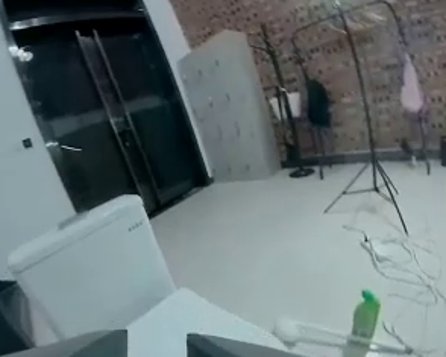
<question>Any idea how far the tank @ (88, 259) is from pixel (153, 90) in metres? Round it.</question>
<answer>3.1</answer>
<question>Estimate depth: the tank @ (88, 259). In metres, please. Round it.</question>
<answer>0.4</answer>
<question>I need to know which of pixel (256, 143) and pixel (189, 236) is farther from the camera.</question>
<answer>pixel (256, 143)</answer>
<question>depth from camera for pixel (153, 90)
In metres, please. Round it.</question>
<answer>3.1</answer>
